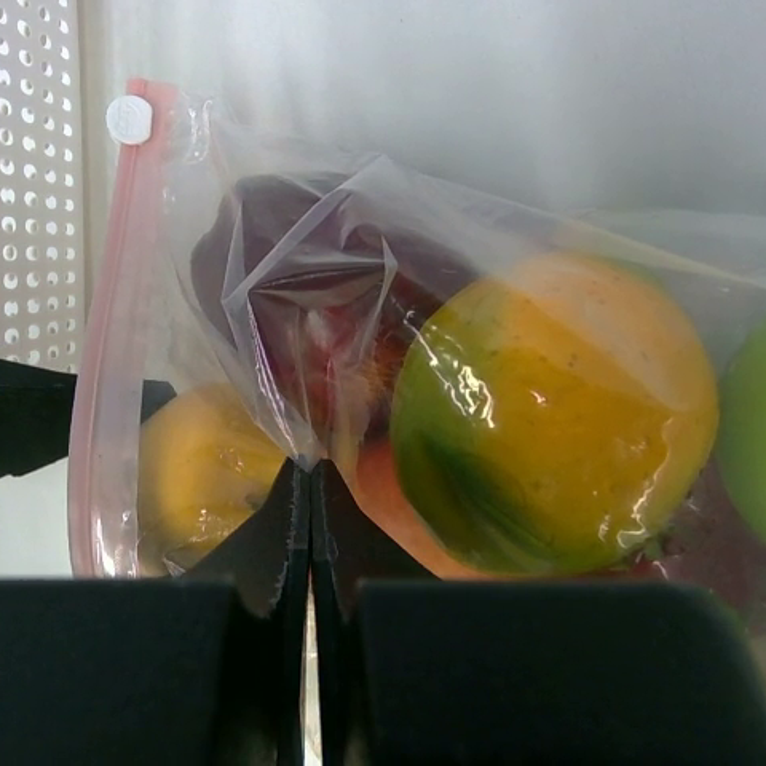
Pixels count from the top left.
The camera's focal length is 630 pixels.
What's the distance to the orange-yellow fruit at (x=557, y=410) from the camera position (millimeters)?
That's 116 mm.
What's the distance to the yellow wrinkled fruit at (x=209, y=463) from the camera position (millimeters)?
That's 178 mm.
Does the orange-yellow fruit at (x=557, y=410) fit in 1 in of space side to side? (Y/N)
N.
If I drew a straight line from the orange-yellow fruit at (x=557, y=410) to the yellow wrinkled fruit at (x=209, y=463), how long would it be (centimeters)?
Somewhere around 9.9 cm.
